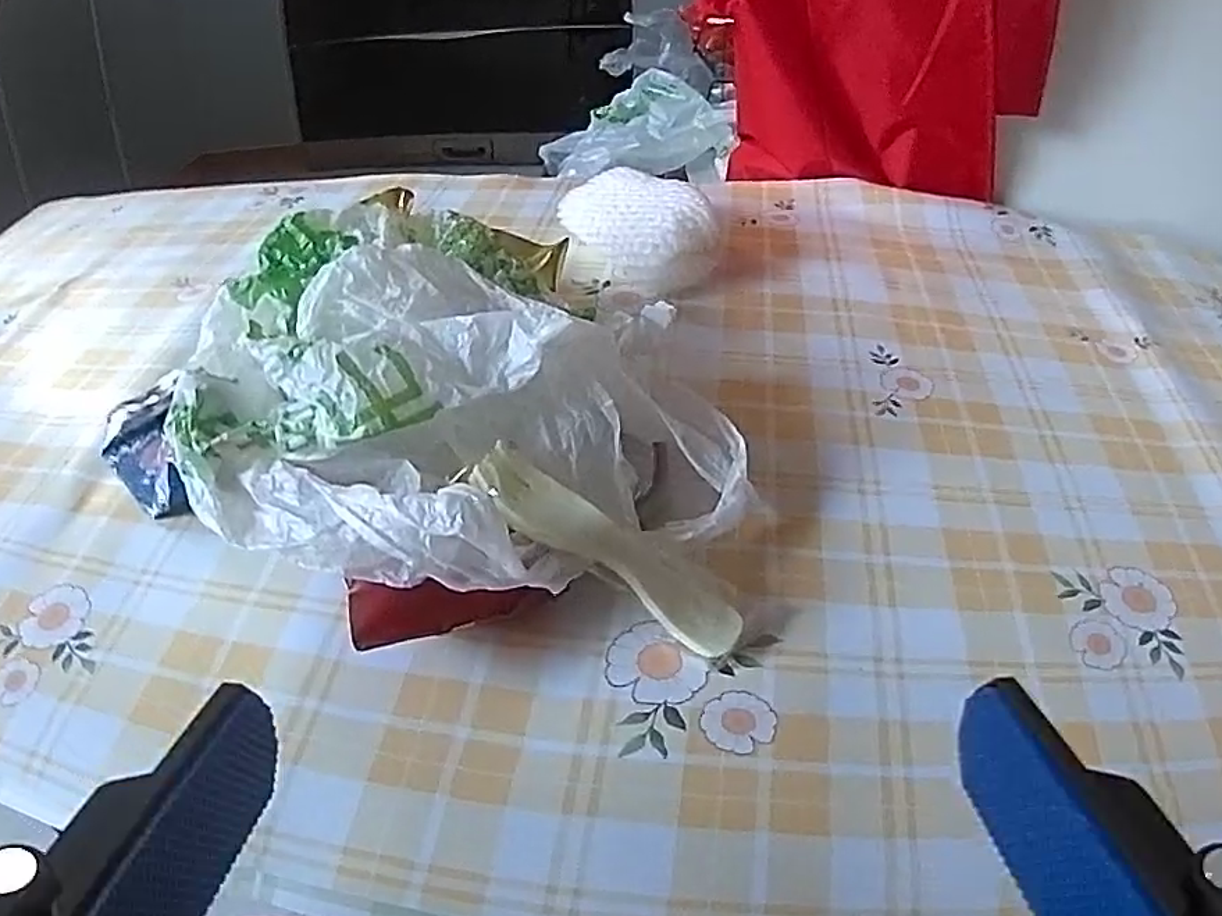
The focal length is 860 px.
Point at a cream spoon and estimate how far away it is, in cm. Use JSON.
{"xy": [619, 551], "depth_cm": 31.5}
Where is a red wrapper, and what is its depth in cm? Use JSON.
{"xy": [423, 608], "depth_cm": 29.0}
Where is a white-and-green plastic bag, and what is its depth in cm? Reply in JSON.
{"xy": [396, 385], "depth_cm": 30.4}
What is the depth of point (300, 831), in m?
0.25
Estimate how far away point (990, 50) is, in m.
0.55
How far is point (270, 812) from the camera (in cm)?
25.7
